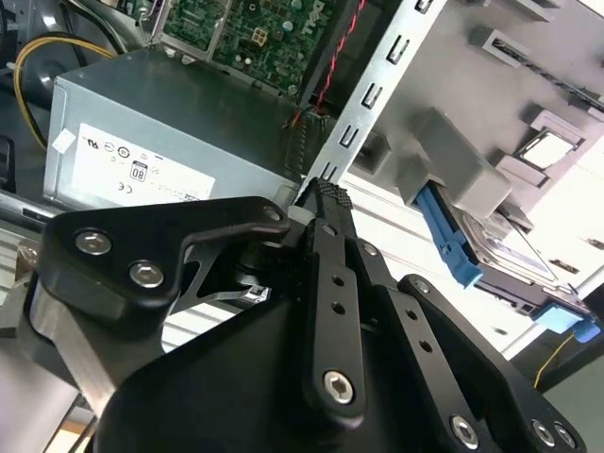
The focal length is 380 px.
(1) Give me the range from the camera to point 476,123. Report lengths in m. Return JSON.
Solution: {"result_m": 0.343}
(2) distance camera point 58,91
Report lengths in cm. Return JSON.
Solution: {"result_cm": 19.3}
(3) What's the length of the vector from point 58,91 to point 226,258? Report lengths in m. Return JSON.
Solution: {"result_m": 0.158}
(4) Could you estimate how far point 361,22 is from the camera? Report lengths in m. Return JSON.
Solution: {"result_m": 0.167}
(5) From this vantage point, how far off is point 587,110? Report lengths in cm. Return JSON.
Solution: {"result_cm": 30.9}
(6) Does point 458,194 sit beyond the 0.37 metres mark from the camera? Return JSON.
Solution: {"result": false}
